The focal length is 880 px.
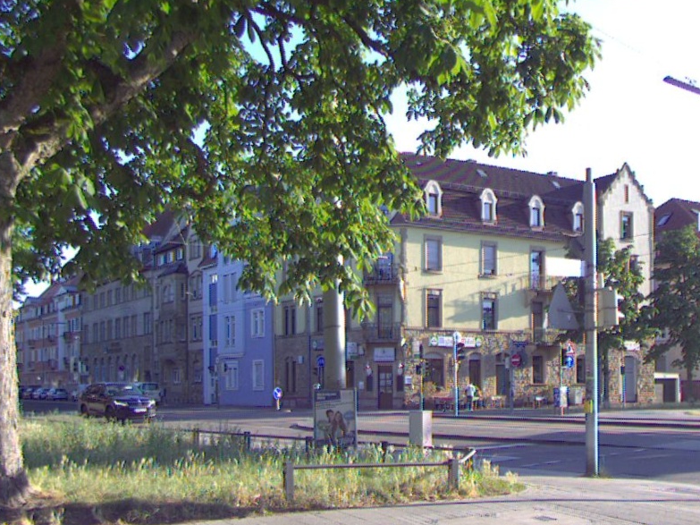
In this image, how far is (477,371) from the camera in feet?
191

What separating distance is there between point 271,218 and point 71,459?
4294mm

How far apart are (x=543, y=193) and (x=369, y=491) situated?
57.7 m

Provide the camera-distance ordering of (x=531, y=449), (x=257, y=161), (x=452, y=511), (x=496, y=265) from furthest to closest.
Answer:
(x=496, y=265) → (x=531, y=449) → (x=257, y=161) → (x=452, y=511)

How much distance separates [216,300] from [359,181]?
62.9 m

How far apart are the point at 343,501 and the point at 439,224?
49.6 meters

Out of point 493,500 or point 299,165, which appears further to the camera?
point 299,165

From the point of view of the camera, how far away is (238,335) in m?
70.1

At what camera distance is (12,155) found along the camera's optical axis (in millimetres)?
8199

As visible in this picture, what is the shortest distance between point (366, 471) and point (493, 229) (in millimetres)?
50888

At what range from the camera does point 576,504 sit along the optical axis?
861 centimetres

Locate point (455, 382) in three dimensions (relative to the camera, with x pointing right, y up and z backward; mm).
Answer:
(6984, -7553, -57182)

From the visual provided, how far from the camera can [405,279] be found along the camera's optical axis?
56078 millimetres

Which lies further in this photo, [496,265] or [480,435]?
[496,265]

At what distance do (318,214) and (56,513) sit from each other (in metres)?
4.91

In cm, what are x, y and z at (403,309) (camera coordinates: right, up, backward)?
(346, -294, -5579)

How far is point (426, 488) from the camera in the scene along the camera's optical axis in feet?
31.2

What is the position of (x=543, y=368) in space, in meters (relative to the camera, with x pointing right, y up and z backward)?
(13.65, -7.17, -61.20)

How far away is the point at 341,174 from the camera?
10586mm

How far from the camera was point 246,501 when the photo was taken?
8.45 meters

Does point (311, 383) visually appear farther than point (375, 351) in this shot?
No

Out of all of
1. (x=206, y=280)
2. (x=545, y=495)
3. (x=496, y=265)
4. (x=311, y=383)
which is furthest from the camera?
(x=206, y=280)

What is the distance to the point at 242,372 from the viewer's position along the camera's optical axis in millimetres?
69542
